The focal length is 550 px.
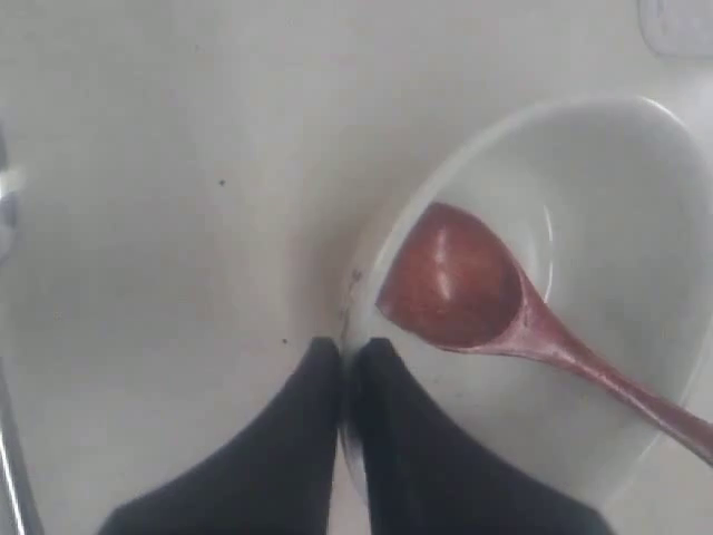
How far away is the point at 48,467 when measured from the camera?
0.138 metres

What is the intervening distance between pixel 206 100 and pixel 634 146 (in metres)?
0.127

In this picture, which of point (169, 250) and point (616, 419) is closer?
point (169, 250)

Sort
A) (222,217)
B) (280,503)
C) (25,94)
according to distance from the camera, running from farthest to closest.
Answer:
(222,217) > (25,94) > (280,503)

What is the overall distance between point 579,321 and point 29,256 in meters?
0.166

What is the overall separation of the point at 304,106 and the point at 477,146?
0.053 m

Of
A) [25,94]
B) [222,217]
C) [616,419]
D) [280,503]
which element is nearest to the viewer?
[280,503]

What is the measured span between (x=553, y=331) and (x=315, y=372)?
91 millimetres

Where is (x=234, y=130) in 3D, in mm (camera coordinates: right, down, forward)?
(-34, -31, 154)

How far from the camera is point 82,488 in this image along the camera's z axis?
14.1 cm

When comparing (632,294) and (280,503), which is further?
(632,294)

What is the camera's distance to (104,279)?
5.56 inches

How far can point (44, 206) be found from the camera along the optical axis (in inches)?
5.29

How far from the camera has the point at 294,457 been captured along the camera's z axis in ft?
0.225

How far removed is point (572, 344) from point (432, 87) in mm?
92

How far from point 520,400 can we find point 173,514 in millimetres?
155

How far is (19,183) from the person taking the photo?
131mm

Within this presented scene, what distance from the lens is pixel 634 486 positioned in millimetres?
249

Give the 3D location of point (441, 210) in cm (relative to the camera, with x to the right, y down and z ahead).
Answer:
(2.5, -1.0, 16.0)

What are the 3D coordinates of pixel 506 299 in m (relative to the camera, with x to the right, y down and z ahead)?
(0.044, 0.016, 0.160)

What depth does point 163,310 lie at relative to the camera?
148 millimetres

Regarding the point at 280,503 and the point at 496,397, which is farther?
the point at 496,397

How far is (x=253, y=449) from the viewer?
0.070 metres
